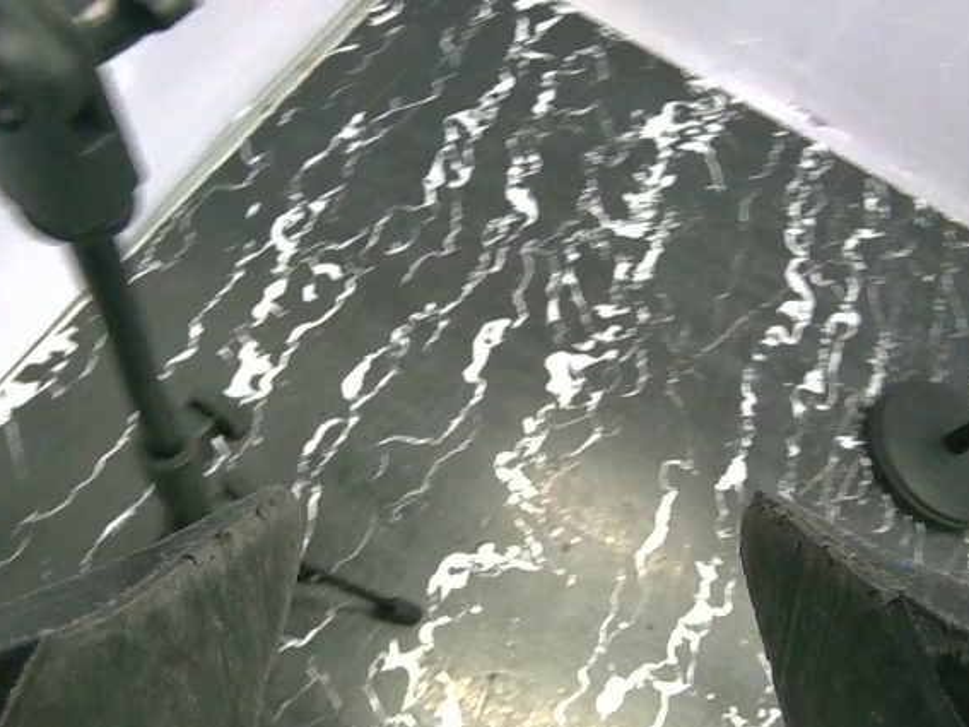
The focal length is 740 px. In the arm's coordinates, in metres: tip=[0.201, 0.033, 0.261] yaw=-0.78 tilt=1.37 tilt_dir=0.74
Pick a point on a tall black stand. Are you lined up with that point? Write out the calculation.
Tall black stand: at (33, 47)
Going straight down, the gripper lands at: (384, 679)
Gap right in the picture: about -0.088 m
Gap up in the picture: about 0.044 m
Picture right, in the arm's axes = (cos(yaw), sin(yaw)) = (cos(-0.78), sin(-0.78)) = (0.711, -0.703)
Picture up, in the arm's axes = (-sin(yaw), cos(yaw)) = (0.703, 0.711)
Move = gap right * picture right + gap up * picture up = -0.088 * (0.711, -0.703) + 0.044 * (0.703, 0.711) = (-0.032, 0.093) m
Goal = tip + move = (0.201, 0.033) + (-0.032, 0.093) = (0.169, 0.126) m
Length of the move = sqrt((-0.032)^2 + 0.093^2) = 0.098 m
Lined up (within 0.02 m)? 0.098 >= 0.02, so no
